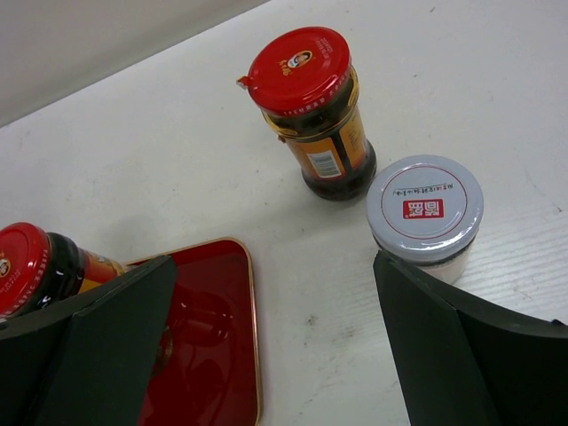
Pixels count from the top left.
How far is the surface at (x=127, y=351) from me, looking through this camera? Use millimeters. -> I'd say 104 mm.
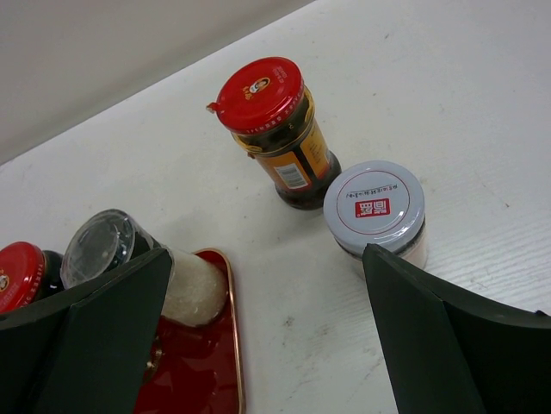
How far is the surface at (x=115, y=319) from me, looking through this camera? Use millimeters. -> I'd say 99 mm.
